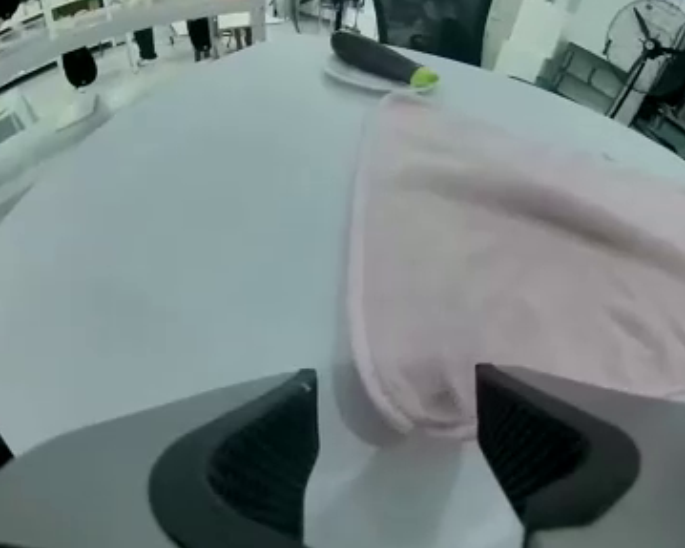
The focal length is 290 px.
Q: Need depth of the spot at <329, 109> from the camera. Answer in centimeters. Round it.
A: approx. 26 cm
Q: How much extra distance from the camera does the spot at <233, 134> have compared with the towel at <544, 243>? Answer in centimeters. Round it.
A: approx. 5 cm
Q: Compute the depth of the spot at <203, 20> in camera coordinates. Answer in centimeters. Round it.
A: approx. 102 cm
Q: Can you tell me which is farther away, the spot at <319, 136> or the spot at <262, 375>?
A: the spot at <319, 136>
